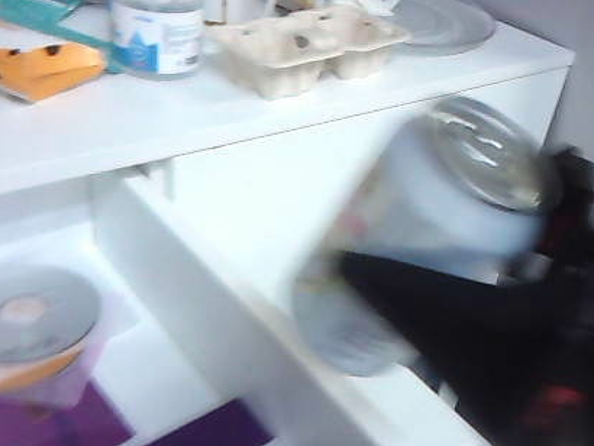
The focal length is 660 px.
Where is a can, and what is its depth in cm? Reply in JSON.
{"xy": [455, 197], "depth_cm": 22.0}
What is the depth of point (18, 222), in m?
0.581
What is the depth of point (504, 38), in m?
0.925
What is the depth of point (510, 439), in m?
0.210
